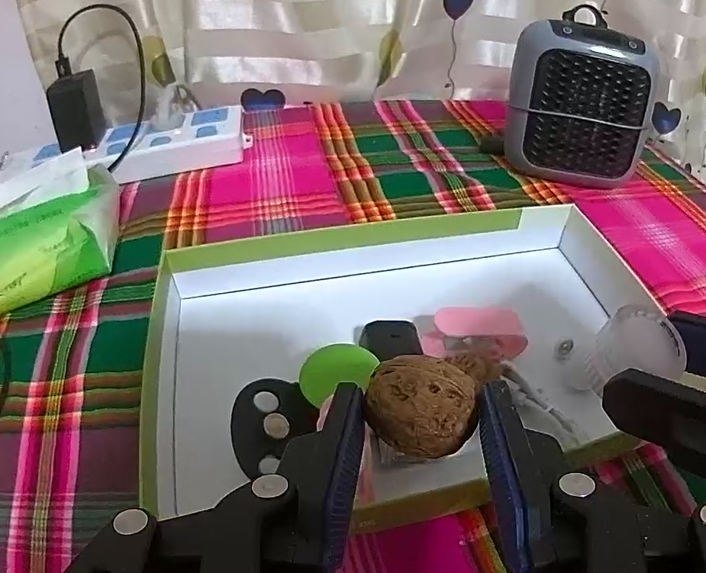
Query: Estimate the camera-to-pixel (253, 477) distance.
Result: 0.164 meters, roughly.
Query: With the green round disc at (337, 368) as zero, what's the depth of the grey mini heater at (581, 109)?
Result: Roughly 0.119 meters farther from the camera.
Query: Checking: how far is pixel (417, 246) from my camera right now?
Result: Looks like 0.262 meters.
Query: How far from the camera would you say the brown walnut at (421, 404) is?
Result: 0.109 meters, roughly.
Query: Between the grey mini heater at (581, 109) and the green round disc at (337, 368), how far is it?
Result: 0.270 meters
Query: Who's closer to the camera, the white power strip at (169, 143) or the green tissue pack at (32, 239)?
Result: Pretty sure it's the green tissue pack.
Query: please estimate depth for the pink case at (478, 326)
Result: Looks like 0.210 meters.
